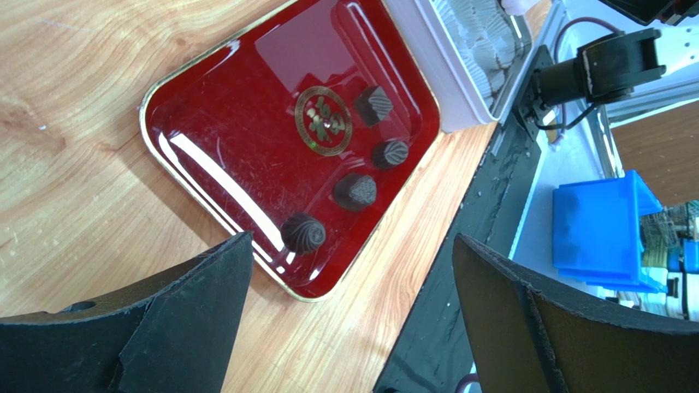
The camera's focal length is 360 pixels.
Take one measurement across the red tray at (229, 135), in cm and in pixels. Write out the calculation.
Physical span: about 17.1 cm
Opposite edges: (228, 38), (390, 204)
Span in the image = sqrt((390 - 228)^2 + (204 - 38)^2) = 232 px
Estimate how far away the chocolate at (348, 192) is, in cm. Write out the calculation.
Physical span: about 3.4 cm
Opposite edges: (333, 192), (376, 192)
Span in the image = 376 - 333 = 43 px
Distance from the camera = focal length * physical span / span in the image = 360 * 3.4 / 43 = 28.5 cm
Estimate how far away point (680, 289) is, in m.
3.154
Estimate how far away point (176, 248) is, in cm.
20.2
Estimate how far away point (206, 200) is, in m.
0.200
